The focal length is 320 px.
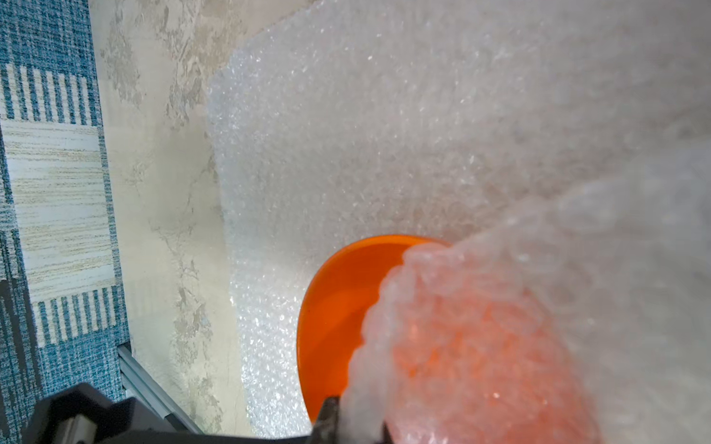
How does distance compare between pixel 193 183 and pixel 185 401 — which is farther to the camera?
pixel 185 401

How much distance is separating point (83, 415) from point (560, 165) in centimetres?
19.3

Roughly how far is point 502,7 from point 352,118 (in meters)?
0.085

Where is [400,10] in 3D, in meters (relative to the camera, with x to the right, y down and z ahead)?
(0.022, -0.097, 0.163)

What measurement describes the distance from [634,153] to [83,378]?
766 millimetres

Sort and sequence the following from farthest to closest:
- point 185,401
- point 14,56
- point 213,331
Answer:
point 14,56, point 185,401, point 213,331

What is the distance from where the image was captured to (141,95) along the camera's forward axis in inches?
14.73

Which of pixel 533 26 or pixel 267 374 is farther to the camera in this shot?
pixel 267 374

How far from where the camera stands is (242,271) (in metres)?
0.281

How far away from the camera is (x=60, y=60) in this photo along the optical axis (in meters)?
0.489

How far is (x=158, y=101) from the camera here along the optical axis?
347 millimetres

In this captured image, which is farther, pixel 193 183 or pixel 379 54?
pixel 193 183

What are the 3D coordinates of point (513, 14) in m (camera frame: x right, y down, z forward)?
(0.063, -0.078, 0.134)

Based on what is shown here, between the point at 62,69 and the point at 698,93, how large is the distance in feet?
2.302

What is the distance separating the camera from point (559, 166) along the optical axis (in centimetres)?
12.9

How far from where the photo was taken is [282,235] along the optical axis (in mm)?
240

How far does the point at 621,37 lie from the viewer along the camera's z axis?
0.376 ft

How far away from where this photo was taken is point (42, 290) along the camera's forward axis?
1.609 feet

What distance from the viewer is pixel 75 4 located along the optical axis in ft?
1.633

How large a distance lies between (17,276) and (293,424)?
20.09 inches

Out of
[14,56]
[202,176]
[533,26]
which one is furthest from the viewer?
[14,56]

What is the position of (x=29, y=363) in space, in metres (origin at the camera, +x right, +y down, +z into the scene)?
(-0.514, 0.209, 0.486)

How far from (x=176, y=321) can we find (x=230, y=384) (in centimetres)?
12.3
